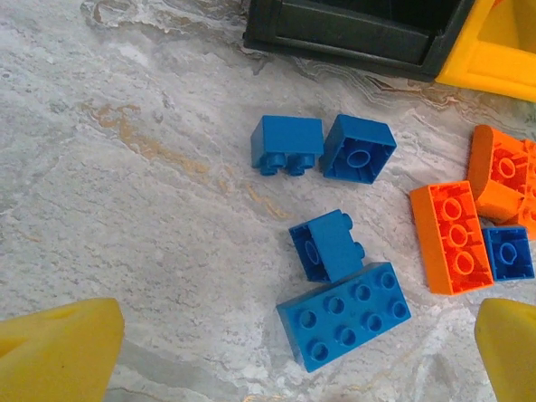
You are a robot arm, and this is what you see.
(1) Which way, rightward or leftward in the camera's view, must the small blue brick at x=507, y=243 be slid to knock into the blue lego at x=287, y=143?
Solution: leftward
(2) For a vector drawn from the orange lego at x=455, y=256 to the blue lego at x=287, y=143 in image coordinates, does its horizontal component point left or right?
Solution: left
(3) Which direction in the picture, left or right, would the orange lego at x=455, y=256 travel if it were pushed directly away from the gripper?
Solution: right
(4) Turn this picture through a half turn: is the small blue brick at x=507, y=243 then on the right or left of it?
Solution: left
